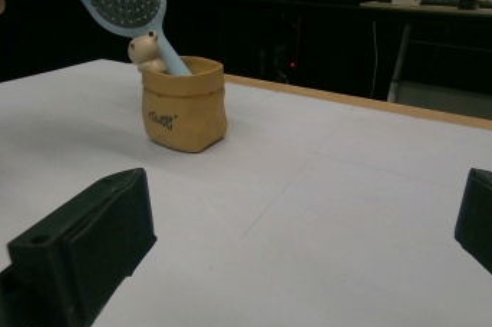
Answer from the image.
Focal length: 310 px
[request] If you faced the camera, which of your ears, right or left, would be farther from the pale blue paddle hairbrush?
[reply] left
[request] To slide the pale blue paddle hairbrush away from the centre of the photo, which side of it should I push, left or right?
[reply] right
